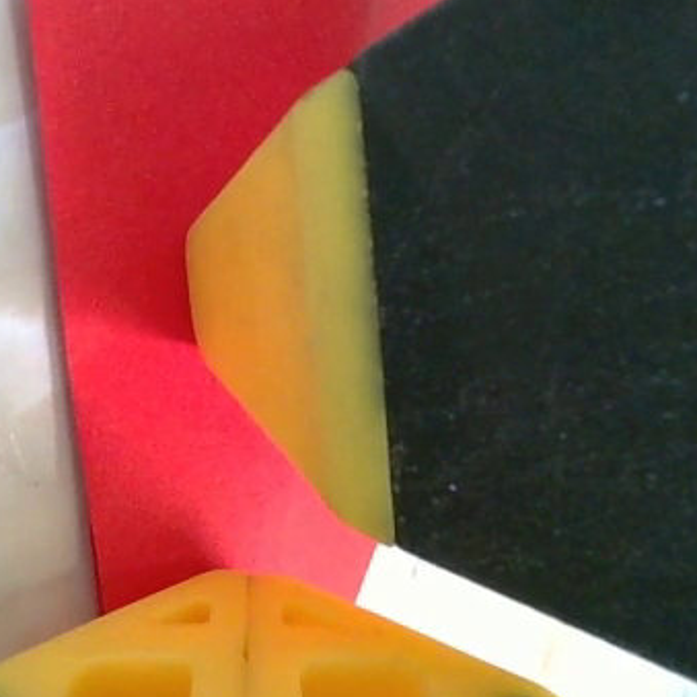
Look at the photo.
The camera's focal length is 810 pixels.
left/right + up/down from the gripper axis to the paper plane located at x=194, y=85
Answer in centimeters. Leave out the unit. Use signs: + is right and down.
-0.7, -5.4
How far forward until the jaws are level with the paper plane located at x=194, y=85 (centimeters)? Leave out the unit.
3.5
